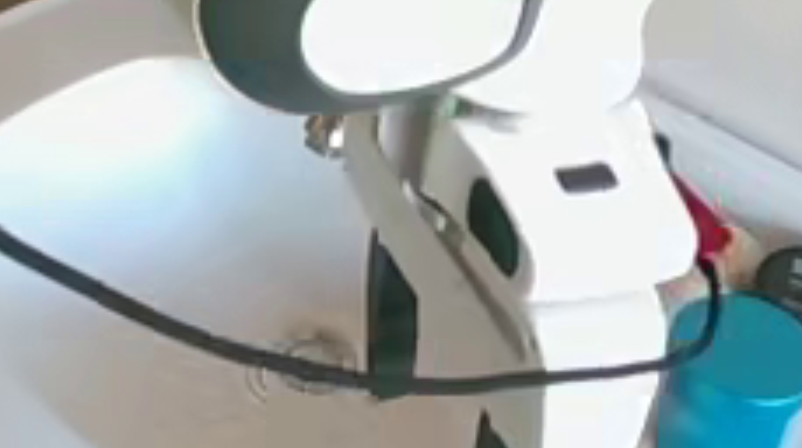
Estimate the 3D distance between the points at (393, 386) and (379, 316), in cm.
4.1
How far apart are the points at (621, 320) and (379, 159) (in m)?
0.15
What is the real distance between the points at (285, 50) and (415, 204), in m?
0.18
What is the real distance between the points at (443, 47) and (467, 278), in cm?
13.8
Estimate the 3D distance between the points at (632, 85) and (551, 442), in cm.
12.5
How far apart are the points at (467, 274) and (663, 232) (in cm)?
8.6
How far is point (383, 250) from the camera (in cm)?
60.2
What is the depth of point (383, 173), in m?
0.57
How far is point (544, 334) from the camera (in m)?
0.44
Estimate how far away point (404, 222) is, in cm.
55.8
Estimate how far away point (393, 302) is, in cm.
60.2
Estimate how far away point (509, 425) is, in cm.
48.3
